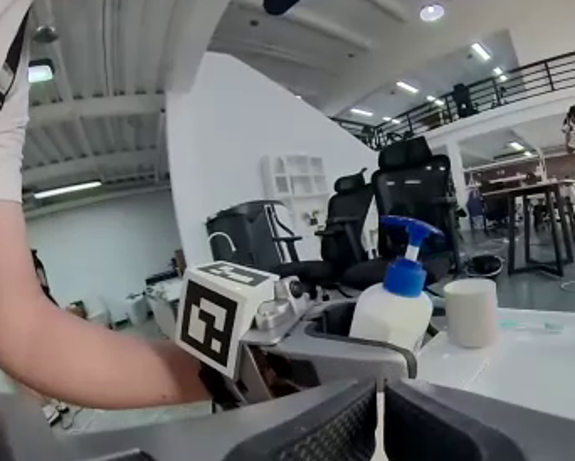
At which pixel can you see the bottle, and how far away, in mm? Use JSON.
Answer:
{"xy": [392, 303], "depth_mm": 162}

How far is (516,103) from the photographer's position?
3.585 meters

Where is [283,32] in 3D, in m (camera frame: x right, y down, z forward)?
(-0.442, -4.907, 5.784)

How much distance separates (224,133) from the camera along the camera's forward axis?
3.675 m

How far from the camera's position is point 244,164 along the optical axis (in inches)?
148.99

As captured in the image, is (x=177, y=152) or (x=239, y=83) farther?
(x=239, y=83)

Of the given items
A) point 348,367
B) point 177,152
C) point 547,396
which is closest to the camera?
point 348,367

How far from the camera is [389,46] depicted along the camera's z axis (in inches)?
241.23

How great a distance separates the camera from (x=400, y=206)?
1.436 m

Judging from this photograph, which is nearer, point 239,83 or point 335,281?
point 335,281

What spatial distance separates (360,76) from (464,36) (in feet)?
10.887

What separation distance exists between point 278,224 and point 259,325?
2.397m

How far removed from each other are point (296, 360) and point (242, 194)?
3.693 meters

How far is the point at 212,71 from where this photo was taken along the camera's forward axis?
11.984 feet

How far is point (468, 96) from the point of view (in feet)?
15.712

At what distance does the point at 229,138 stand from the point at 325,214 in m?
1.871

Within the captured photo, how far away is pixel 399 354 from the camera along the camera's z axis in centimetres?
12.3

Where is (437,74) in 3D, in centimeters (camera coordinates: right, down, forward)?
(407.2, -485.4, 605.9)
